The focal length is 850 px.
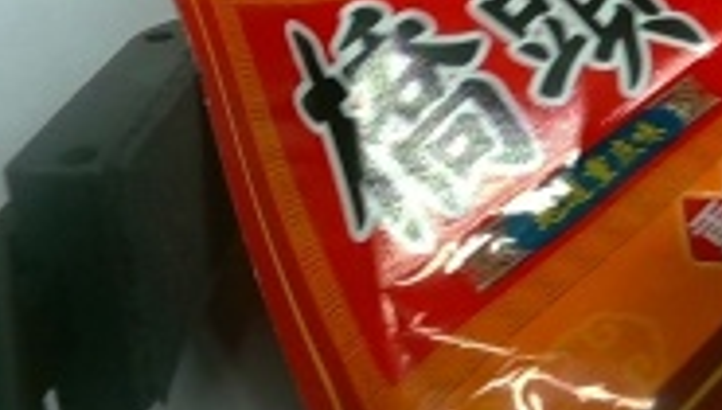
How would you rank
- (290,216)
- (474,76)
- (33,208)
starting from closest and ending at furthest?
(33,208), (290,216), (474,76)

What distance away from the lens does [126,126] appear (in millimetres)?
78

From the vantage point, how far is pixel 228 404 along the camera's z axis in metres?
0.102

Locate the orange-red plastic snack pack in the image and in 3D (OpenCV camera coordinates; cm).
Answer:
(548, 130), at (2.6, -1.0, 11.3)

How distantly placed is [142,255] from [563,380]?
4.7 cm

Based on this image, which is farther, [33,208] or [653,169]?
[653,169]

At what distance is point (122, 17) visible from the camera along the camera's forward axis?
0.117 meters

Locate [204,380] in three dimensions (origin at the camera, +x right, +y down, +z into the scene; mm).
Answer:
(-18, 20, 103)

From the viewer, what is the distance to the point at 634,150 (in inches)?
4.42

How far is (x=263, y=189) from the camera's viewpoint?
91mm

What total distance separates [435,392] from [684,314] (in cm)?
3.1

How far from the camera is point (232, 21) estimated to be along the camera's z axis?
0.361 ft

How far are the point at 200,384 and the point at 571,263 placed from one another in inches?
1.81

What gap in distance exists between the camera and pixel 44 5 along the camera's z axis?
0.116m

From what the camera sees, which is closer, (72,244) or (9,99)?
(72,244)

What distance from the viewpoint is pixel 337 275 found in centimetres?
10.0

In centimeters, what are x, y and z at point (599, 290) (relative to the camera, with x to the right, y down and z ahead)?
(2.9, 1.0, 10.1)
